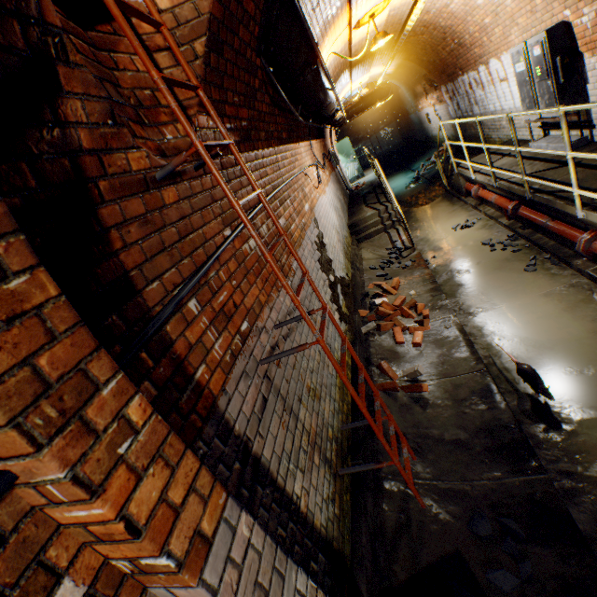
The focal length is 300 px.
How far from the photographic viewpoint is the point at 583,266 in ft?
13.4

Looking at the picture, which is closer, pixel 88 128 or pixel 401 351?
pixel 88 128

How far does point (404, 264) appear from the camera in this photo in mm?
6812

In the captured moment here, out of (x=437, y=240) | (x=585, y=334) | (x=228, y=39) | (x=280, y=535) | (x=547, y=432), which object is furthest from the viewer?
(x=437, y=240)

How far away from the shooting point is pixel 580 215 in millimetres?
3676

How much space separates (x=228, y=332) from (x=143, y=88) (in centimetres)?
146

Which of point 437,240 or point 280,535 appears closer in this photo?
point 280,535

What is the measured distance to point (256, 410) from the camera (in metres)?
1.80

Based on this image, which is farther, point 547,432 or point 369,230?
point 369,230

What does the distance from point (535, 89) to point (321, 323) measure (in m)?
6.60

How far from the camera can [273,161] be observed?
12.4ft

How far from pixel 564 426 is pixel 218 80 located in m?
4.16

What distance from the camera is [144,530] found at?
80 cm

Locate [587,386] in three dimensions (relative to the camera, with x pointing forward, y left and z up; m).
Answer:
(2.93, -2.84, -0.87)

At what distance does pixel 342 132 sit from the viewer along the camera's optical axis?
20.8 metres

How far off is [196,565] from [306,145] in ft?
23.2

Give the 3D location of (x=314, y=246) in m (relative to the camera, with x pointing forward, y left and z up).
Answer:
(4.43, -0.24, 0.77)

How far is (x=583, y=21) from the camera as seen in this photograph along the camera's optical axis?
13.8ft

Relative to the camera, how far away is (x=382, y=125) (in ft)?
66.5

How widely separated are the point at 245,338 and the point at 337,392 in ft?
5.05

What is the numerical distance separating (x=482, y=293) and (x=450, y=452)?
296 cm

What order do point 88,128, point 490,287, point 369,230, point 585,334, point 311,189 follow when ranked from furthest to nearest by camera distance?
1. point 369,230
2. point 311,189
3. point 490,287
4. point 585,334
5. point 88,128

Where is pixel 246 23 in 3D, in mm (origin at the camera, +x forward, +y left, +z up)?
(2449, 425, 2254)
